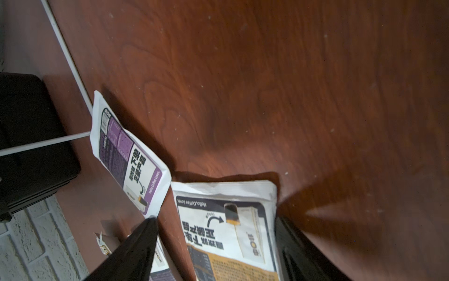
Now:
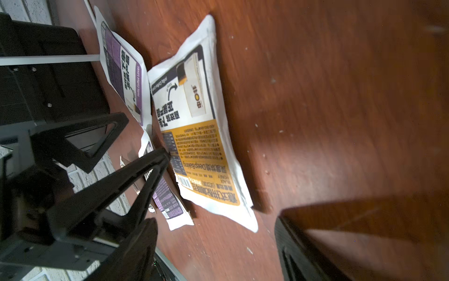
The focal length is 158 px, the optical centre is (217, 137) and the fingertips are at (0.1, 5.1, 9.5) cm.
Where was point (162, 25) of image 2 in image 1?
[200, 151]
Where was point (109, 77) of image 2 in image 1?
[99, 154]
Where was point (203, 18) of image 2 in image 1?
[262, 178]
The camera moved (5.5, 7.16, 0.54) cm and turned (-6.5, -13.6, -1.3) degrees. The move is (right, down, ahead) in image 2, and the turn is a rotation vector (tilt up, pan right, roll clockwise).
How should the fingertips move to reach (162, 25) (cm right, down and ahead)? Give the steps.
Same point in image 1: (200, 151)
Lens distortion: small
With the camera's turn undone = (200, 151) rotated by (6.5, 13.6, 1.3) degrees = (238, 133)
Shift in y = 133 - 25 = 108 px
Pixels from centre = 133 - 137 = -4 px
Depth = (focal length · move down - pixels from centre · move ahead) / shift = (158 · 7.16 - (-4) · 0.54) / 108 = (1131.28 - (-2.16)) / 108 = 1133.44 / 108 = 10.5 cm
Right of the camera ≈ -3.6 cm
Down from the camera ≈ -7.0 cm
From the fingertips = (right, down, depth) - fingertips = (-3.6, -7.0, 10.5) - (0.1, 5.1, 9.5) = (-3.7, -12.1, 1.0) cm
Would closing now pinch that exact spot? no
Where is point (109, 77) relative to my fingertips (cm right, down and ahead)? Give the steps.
Same point in image 1: (99, 154)
Lens distortion: small, but non-square pixels can throw off triangulation
Depth by eye ≈ 22.0 cm
Right of the camera ≈ -15.0 cm
Down from the camera ≈ -7.8 cm
From the fingertips = (right, down, depth) - fingertips = (-15.0, -7.8, 22.0) - (0.1, 5.1, 9.5) = (-15.1, -12.9, 12.5) cm
Would closing now pinch that exact spot? no
